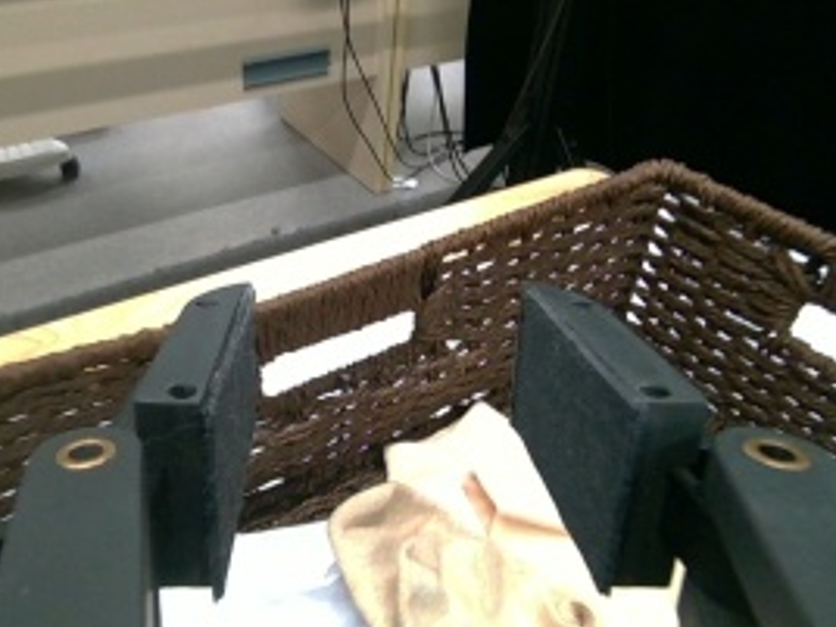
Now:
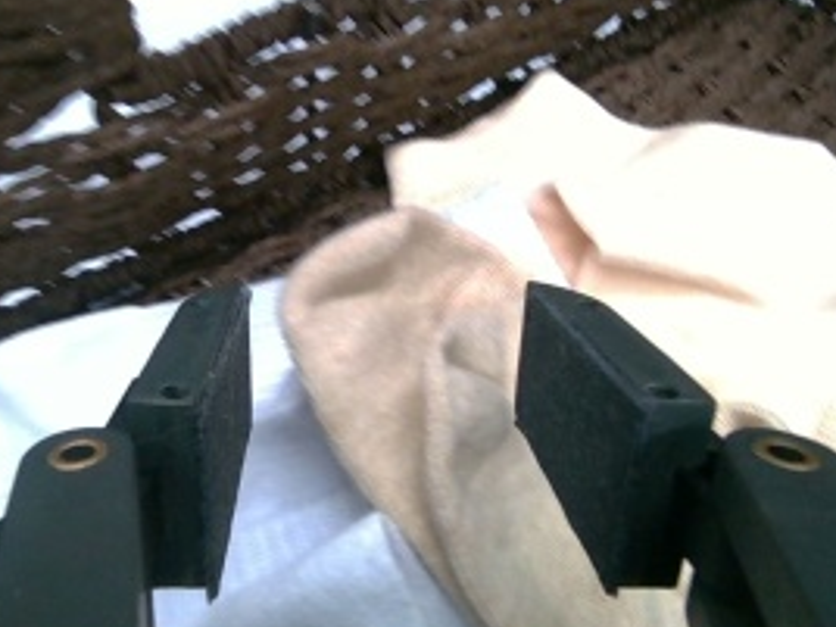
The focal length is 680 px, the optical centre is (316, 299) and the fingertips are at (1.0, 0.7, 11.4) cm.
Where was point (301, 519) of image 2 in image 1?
out of view
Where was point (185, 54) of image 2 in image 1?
[281, 397]
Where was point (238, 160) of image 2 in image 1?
[301, 451]
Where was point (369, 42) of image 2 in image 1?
[375, 391]
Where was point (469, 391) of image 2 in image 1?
[418, 571]
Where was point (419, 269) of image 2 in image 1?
[400, 516]
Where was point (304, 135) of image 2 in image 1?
[337, 438]
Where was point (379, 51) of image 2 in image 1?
[380, 395]
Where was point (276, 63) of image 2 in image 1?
[325, 402]
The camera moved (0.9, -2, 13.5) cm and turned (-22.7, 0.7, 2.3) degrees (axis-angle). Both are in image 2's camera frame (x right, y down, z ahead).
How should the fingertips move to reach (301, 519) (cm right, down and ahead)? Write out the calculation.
In image 1: out of view, so can't triangulate
Depth: about 12.4 cm
Right of the camera = (x - centre x) * depth / focal length = (301 - 316) * 12.4 / 680 = -0.3 cm
Down from the camera = (y - centre y) * depth / focal length = (519 - 299) * 12.4 / 680 = 4.0 cm
Offset = (right, down, depth) - fingertips = (-0.3, 4.0, 12.4) - (1.0, 0.7, 11.4) = (-1.3, 3.3, 1.0) cm
Would the fingertips close on that exact spot? no
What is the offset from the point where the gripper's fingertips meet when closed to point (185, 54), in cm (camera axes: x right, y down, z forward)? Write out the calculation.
In image 1: (281, 397)
Lens distortion: small
Corrected for the turn = (281, 397) rotated by (22.7, -0.7, -2.3) degrees = (270, 125)
Parallax in x = 270 - 185 = 85 px
Pixels from centre = 270 - 316 = -46 px
Depth = (focal length * move right - pixels from centre * move ahead) / parallax = (680 * 0.9 - (-46) * 13.5) / 85 = (612 - (-621)) / 85 = 1233 / 85 = 14.5 cm
Right of the camera = (x - centre x) * depth / focal length = (185 - 316) * 14.5 / 680 = -2.8 cm
Down from the camera = (y - centre y) * depth / focal length = (54 - 299) * 14.5 / 680 = -5.2 cm
Offset = (right, down, depth) - fingertips = (-2.8, -5.2, 14.5) - (1.0, 0.7, 11.4) = (-3.8, -5.9, 3.1) cm
Would the fingertips close on that exact spot? no
